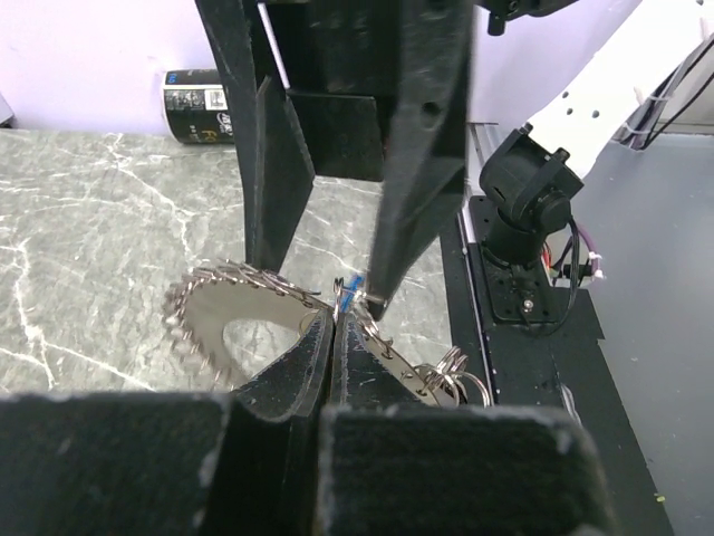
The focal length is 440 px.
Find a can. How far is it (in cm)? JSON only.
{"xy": [201, 106], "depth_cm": 59.8}
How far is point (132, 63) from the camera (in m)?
0.649
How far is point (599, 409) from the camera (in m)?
0.397
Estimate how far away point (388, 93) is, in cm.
17.8
